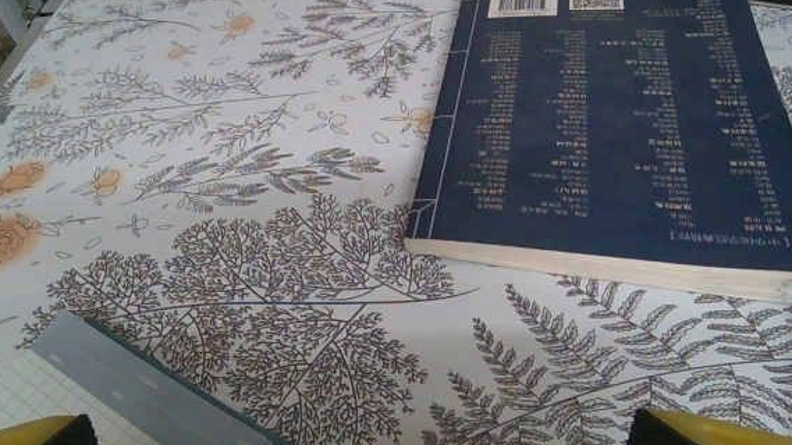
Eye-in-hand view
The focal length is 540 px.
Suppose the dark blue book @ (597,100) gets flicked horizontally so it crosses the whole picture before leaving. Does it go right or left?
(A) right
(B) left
(B)
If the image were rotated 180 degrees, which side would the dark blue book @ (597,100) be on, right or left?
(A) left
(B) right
(A)
